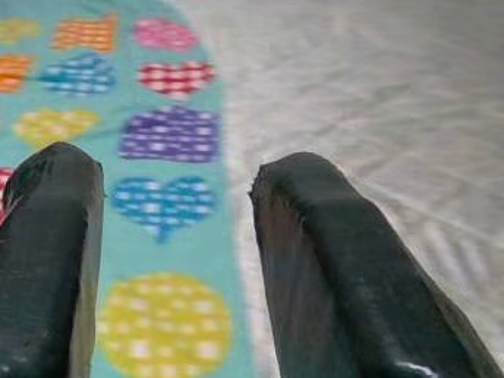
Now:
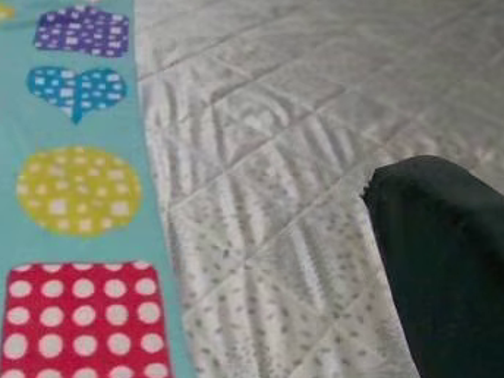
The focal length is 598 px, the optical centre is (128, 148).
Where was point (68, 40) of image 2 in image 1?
[154, 146]
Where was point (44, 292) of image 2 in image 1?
out of view
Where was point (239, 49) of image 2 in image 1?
[340, 142]
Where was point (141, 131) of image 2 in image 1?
[231, 250]
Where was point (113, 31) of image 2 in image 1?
[201, 132]
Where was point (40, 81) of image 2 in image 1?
[124, 196]
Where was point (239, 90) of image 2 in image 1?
hidden
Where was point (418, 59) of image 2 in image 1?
out of view
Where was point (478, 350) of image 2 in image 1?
on the gripper
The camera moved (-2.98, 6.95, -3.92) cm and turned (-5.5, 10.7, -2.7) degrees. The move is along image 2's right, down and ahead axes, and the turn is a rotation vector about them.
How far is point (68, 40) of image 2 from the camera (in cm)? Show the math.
Match in image 1: (154, 146)
Lens distortion: small
With the camera's turn undone = (154, 146) rotated by (5.5, -10.7, 2.7) degrees = (43, 87)
Disparity in y = 87 - 40 = 47 px
Pixels from centre = 87 - 148 = -61 px
Depth = (focal length × move down - pixels from centre × move ahead) / disparity = (598 × 6.95 - (-61) × (-3.92)) / 47 = (4156.1 - 239.12) / 47 = 3916.98 / 47 = 83.3 cm
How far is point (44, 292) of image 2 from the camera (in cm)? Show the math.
Match in image 1: out of view, so can't triangulate
Estimated depth ≈ 50.9 cm
